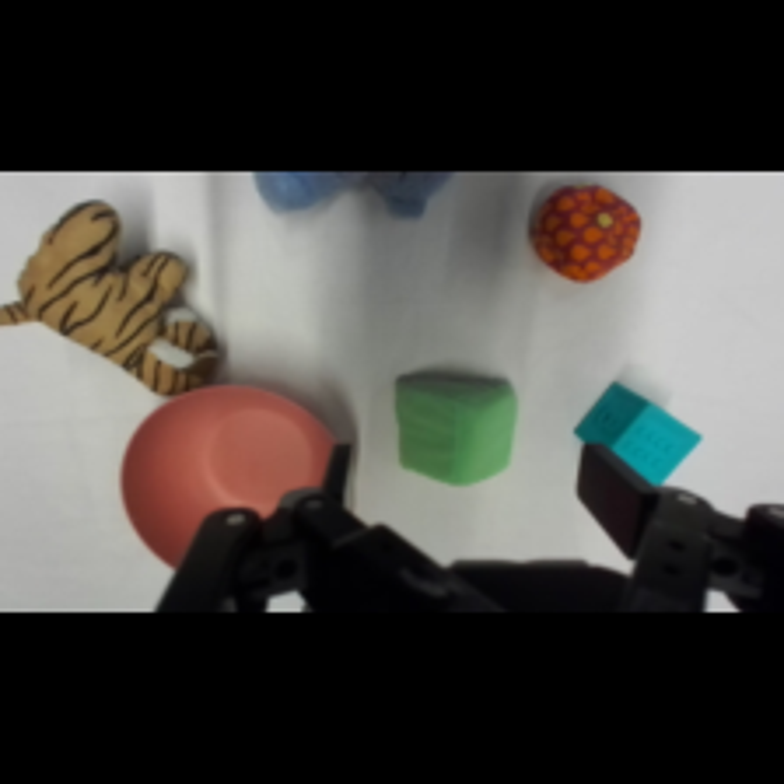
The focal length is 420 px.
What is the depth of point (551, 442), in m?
0.373
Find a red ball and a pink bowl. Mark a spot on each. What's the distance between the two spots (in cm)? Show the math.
Red ball: pixel (586, 232), depth: about 27.4 cm
Pink bowl: pixel (218, 474), depth: about 37.2 cm
Offset across the image: about 32.8 cm
Depth offset = 37.2 - 27.4 = 9.8 cm
Total distance = sqrt(offset across the image^2 + depth offset^2) = sqrt(32.8^2 + 9.8^2) = 34.2 cm
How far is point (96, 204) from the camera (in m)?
0.252
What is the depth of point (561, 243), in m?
0.280
